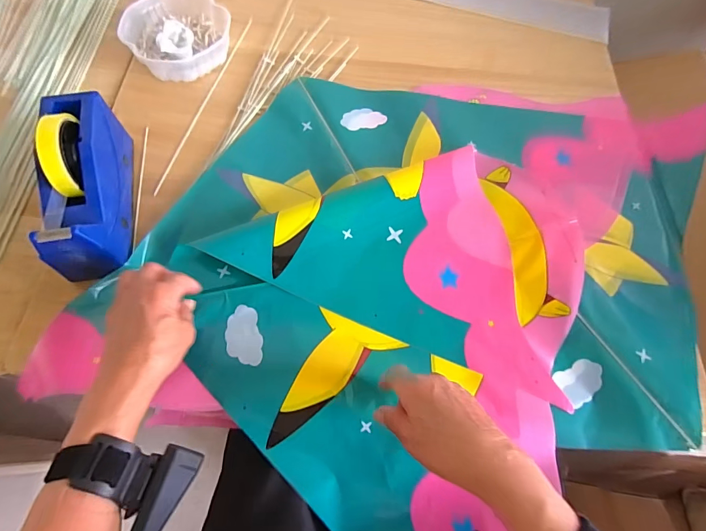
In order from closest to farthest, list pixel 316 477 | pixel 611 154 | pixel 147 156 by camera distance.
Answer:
pixel 316 477, pixel 147 156, pixel 611 154

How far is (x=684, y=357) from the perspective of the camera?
46.7 centimetres

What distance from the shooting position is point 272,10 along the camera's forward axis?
0.66 meters

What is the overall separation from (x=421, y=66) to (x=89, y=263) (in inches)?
22.12

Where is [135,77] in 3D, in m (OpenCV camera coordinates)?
(-0.331, -0.285, 0.573)

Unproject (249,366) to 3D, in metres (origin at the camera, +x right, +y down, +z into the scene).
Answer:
(-0.110, 0.105, 0.414)

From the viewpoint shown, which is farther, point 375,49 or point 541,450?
point 375,49

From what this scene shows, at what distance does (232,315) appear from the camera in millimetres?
443

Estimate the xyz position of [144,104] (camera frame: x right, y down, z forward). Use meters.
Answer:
(-0.308, -0.236, 0.558)

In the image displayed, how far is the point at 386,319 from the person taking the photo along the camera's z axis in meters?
0.46

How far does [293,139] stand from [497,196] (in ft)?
0.94

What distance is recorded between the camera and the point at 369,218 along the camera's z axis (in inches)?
19.26

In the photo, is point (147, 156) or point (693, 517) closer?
point (147, 156)

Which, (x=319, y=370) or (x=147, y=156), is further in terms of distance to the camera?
(x=147, y=156)

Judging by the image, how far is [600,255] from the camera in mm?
528

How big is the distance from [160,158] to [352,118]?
279 mm

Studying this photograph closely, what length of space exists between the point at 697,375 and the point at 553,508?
1.050 feet

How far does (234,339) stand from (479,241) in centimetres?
31.6

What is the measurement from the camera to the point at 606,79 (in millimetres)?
640

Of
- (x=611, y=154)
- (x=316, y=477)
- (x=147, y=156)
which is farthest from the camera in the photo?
(x=611, y=154)

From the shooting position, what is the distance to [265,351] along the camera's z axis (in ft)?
1.40

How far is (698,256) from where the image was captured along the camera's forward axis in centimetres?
68.5

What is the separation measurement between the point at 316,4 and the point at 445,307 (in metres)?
0.57
